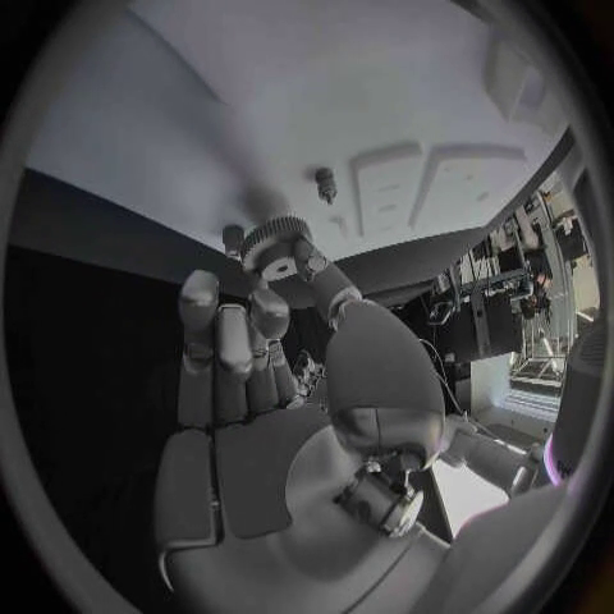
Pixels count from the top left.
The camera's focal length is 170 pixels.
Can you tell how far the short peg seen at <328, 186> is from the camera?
about 10.7 centimetres
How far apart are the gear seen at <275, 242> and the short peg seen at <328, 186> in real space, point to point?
about 4.9 centimetres
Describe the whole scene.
A grey robotic hand holds a toothed gear close to a pale surface that has a small metal peg and some raised shapes on it. The view is through a round, wide-angle lens, with a dark area on the left and cluttered equipment and metal framing in the background on the right.
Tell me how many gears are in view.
One gear.
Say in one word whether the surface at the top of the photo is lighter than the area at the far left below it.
Yes
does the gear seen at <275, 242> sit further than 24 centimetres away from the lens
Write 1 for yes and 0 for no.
0
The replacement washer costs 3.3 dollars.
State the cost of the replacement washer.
The replacement washer costs 3.3 dollars.
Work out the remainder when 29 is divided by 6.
The remainder is 5.
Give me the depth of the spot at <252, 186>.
about 11.4 centimetres
